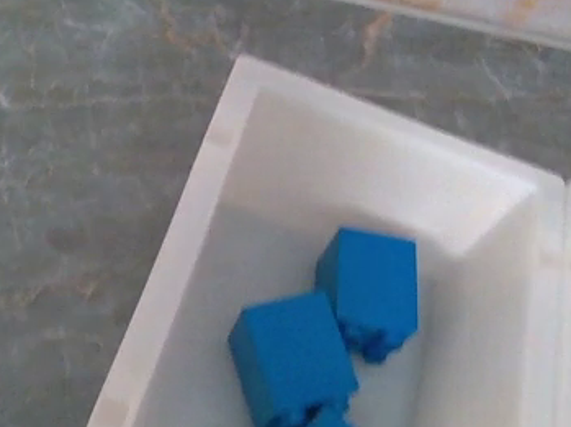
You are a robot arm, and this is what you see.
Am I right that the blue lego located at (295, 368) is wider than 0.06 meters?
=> No.
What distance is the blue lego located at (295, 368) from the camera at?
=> 0.218 meters, roughly.
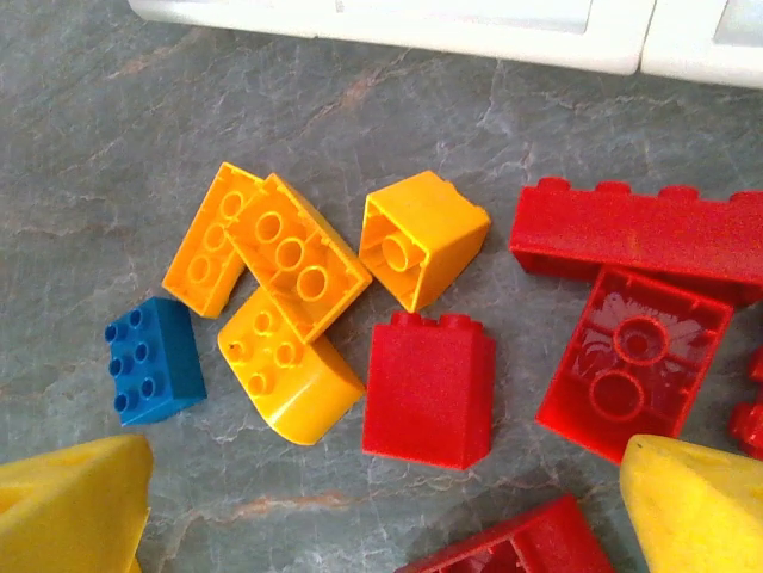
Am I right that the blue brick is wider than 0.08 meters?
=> No.
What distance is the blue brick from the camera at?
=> 0.195 meters, roughly.
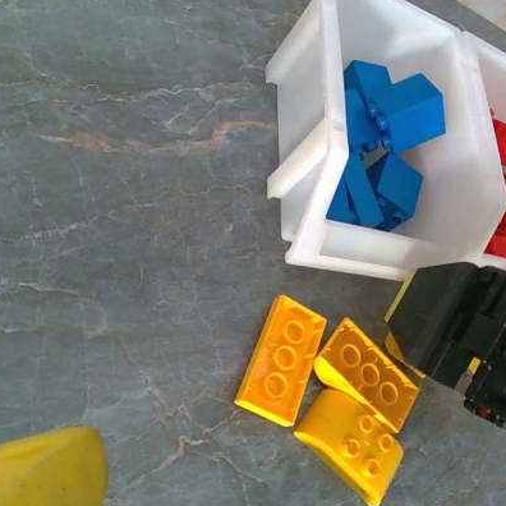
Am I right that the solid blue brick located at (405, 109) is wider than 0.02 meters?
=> Yes.
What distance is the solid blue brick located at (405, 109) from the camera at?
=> 0.319 meters, roughly.
